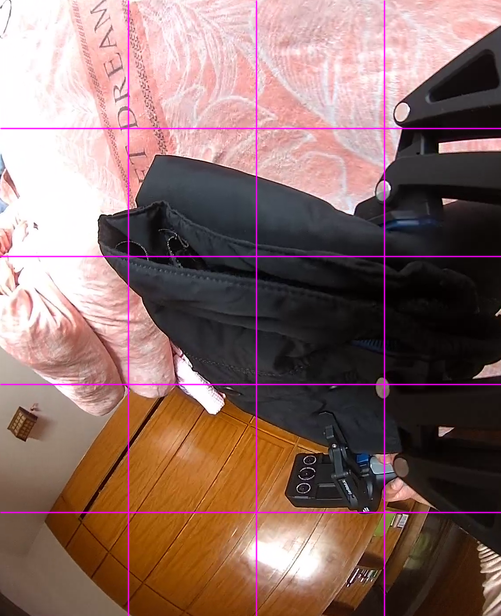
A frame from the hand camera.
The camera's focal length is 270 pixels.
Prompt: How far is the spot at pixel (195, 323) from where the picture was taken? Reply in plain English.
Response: Looking through the camera, the spot at pixel (195, 323) is about 5.3 inches away.

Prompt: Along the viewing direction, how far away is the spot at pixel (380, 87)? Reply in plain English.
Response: The z-distance from the camera to the spot at pixel (380, 87) is 5.0 inches.

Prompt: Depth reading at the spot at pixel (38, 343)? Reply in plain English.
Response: The photo places the spot at pixel (38, 343) at a depth of 17.2 inches.

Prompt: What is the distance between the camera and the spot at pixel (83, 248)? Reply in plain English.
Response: The spot at pixel (83, 248) has a depth from the camera of 17.7 inches.

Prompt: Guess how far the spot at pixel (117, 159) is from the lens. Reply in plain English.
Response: The depth of the spot at pixel (117, 159) is 12.9 inches.

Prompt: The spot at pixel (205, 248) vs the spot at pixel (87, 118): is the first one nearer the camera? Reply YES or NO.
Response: YES.

